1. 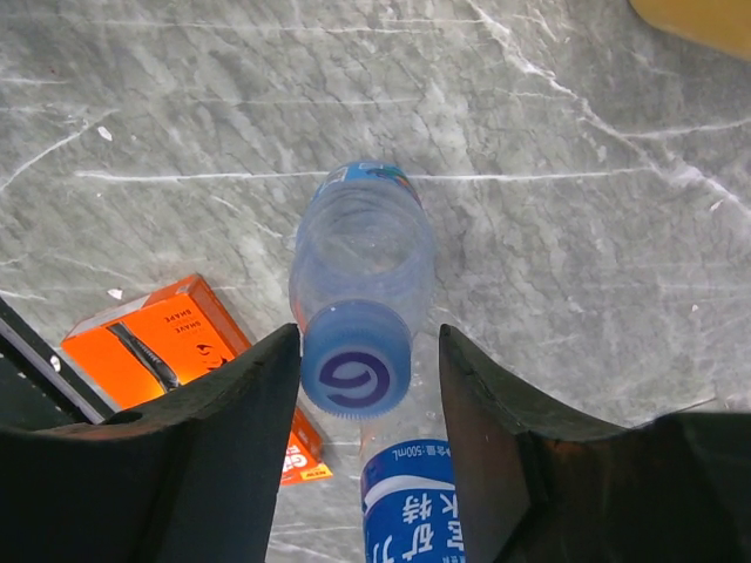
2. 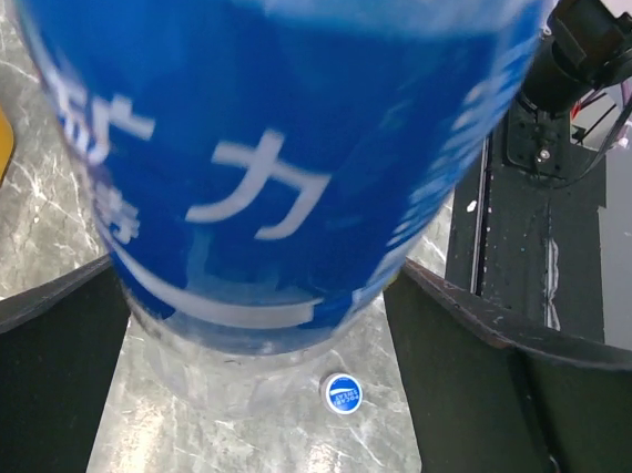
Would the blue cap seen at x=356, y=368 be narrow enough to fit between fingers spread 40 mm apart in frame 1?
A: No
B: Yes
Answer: B
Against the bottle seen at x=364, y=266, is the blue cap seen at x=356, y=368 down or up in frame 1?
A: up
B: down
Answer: B
